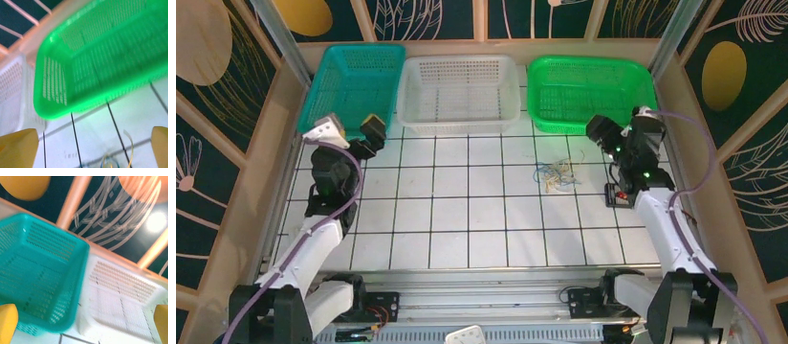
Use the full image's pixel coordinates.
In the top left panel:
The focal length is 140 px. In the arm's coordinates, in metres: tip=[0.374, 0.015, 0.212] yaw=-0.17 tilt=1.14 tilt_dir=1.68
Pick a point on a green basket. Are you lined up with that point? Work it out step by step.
Green basket: pixel (120, 47)
Spot straight below the gripper: (156, 160)
Error right in the picture ≈ -0.021 m
Error up in the picture ≈ 0.254 m
Picture right, in the arm's axes = (cos(yaw), sin(yaw)) = (cos(-0.17), sin(-0.17)) = (0.986, -0.169)
Picture up, in the arm's axes = (-sin(yaw), cos(yaw)) = (0.169, 0.986)
Move = error right × picture right + error up × picture up = -0.021 × (0.986, -0.169) + 0.254 × (0.169, 0.986) = (0.022, 0.254) m
Target = tip + move = (0.374, 0.015) + (0.022, 0.254) = (0.396, 0.269) m
Length of the move = √(0.022² + 0.254²) = 0.255 m
Lined up (within 0.02 m)? 0.255 ≥ 0.02, so no
